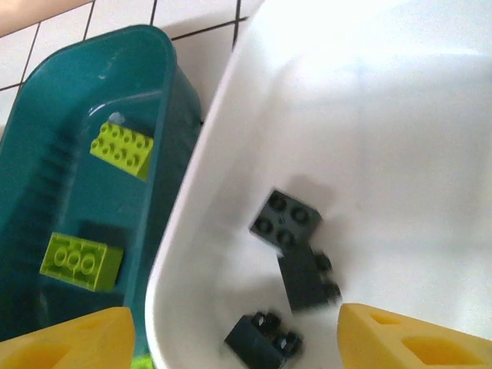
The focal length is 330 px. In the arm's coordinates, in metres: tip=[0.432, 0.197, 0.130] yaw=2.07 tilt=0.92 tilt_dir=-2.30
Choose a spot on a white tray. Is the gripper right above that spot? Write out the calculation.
White tray: at (426, 99)
Where the gripper would land: (312, 328)
Error right in the image ≈ 0.086 m
Error up in the image ≈ 0.130 m
Image right, in the arm's axes = (cos(yaw), sin(yaw)) = (cos(2.07), sin(2.07)) = (-0.479, 0.878)
Image up, in the arm's axes = (-sin(yaw), cos(yaw)) = (-0.878, -0.479)
Move = error right × image right + error up × image up = 0.086 × (-0.479, 0.878) + 0.130 × (-0.878, -0.479) = (-0.155, 0.013) m
Goal = tip + move = (0.432, 0.197) + (-0.155, 0.013) = (0.277, 0.210) m
Distance to move = √((-0.155)² + 0.013²) = 0.156 m
Lined up (within 0.02 m)? 0.156 ≥ 0.02, so no
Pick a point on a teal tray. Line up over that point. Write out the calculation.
Teal tray: at (54, 116)
Where the gripper would land: (312, 328)
Error right in the image ≈ -0.206 m
Error up in the image ≈ 0.185 m
Image right, in the arm's axes = (cos(yaw), sin(yaw)) = (cos(2.07), sin(2.07)) = (-0.479, 0.878)
Image up, in the arm's axes = (-sin(yaw), cos(yaw)) = (-0.878, -0.479)
Move = error right × image right + error up × image up = -0.206 × (-0.479, 0.878) + 0.185 × (-0.878, -0.479) = (-0.064, -0.269) m
Goal = tip + move = (0.432, 0.197) + (-0.064, -0.269) = (0.368, -0.072) m
Distance to move = √((-0.064)² + (-0.269)²) = 0.277 m
Lined up before moving (within 0.02 m)? 0.277 ≥ 0.02, so no
